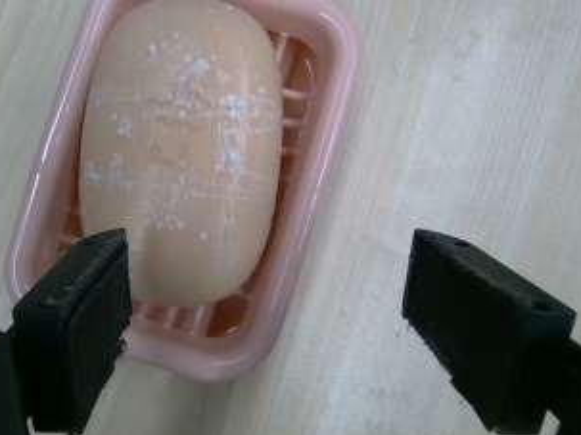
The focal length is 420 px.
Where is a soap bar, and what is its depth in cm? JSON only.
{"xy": [183, 127], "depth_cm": 10.9}
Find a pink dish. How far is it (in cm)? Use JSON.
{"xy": [208, 340], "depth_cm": 12.8}
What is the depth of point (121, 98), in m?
0.111
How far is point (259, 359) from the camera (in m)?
0.123
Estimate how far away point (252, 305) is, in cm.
12.8
